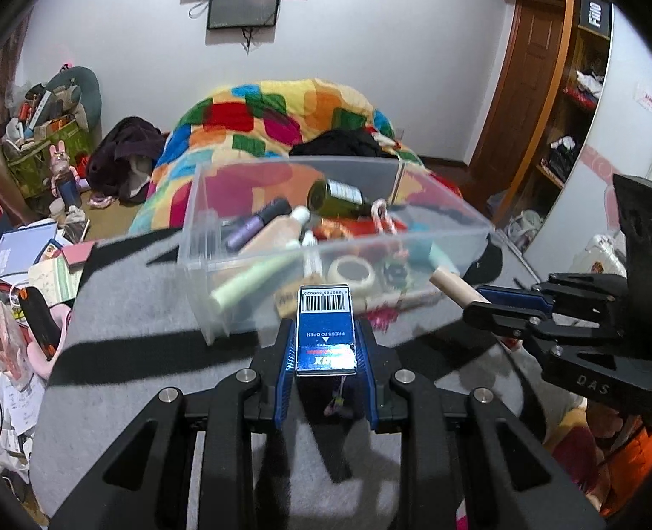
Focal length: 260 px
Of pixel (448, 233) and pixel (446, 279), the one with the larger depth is pixel (448, 233).
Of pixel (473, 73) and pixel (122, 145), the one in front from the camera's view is pixel (122, 145).
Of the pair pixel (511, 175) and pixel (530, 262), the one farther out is pixel (511, 175).
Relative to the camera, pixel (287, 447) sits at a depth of one hundred twenty-four millimetres.
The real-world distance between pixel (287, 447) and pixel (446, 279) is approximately one hundred forty-five millimetres.
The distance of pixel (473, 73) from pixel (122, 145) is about two thousand four hundred fifty-nine millimetres.
